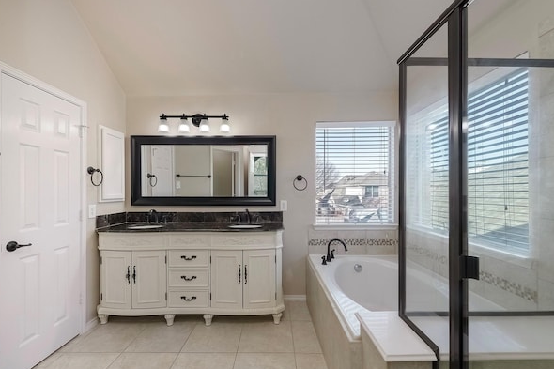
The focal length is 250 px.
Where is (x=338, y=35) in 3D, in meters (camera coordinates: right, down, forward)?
(0.58, -1.41, 2.46)

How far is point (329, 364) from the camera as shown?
1740mm

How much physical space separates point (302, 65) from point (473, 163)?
6.84 feet

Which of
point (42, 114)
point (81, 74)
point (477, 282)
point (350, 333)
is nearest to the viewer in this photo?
point (477, 282)

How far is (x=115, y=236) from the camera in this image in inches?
92.1

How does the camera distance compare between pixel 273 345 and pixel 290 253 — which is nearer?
pixel 273 345

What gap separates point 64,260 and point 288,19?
2813 mm

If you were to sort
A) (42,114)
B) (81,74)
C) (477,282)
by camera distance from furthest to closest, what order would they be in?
(81,74) → (42,114) → (477,282)

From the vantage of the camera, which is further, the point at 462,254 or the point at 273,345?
the point at 273,345

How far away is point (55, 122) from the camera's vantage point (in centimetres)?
198

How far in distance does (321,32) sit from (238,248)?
7.14 ft

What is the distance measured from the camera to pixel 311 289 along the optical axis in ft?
8.45

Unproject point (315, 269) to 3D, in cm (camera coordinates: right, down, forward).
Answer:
(37, 82, 243)

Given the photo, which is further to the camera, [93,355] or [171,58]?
[171,58]

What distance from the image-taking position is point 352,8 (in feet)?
7.46

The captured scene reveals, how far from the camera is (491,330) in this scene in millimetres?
1008

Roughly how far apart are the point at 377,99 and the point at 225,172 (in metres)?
1.93

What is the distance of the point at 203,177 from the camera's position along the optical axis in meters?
2.95

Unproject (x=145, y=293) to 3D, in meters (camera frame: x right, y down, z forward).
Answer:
(-1.24, 1.02, 2.33)

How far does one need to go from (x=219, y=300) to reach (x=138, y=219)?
4.47 ft

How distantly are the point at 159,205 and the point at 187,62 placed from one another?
158 centimetres

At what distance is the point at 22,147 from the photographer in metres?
1.70

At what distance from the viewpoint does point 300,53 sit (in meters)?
2.60
